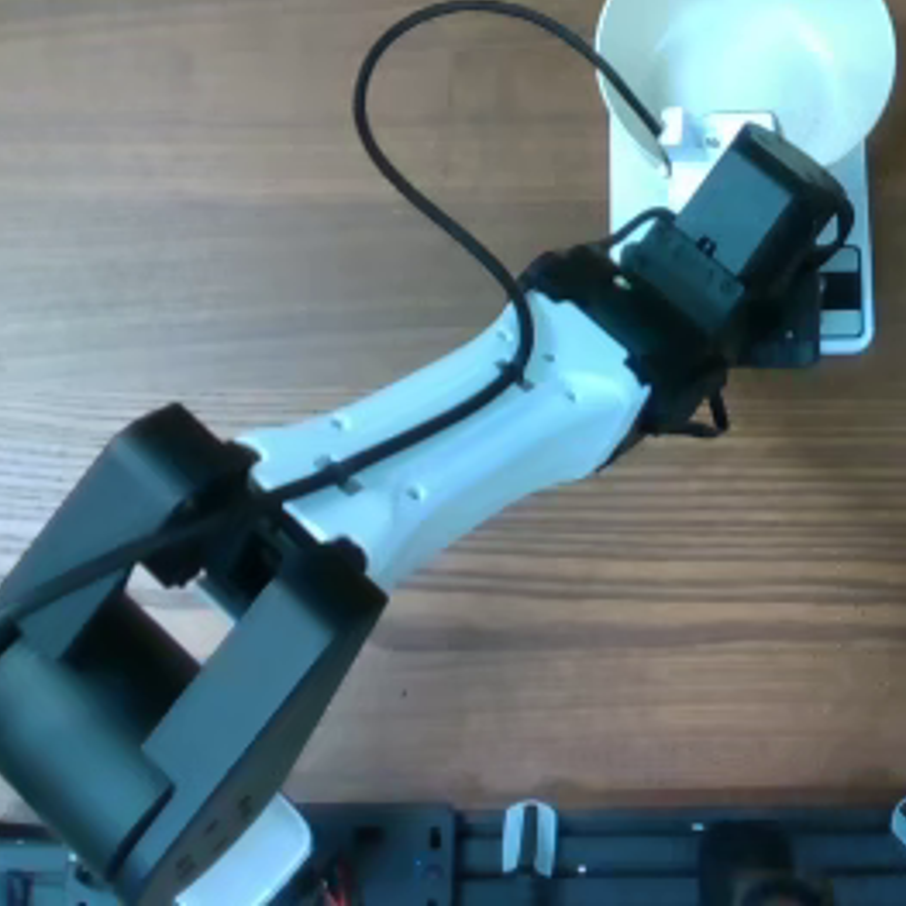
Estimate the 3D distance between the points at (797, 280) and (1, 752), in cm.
43.8
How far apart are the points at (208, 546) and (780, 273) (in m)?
0.294
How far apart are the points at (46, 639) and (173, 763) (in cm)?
5.3
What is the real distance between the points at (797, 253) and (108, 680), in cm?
34.1
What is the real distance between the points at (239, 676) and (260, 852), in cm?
24.0
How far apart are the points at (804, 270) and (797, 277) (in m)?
0.005
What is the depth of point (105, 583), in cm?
44.8
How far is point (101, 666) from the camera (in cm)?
46.0
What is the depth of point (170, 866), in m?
0.442
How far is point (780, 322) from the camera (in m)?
0.787
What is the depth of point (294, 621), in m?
0.434
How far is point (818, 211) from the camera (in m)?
0.675
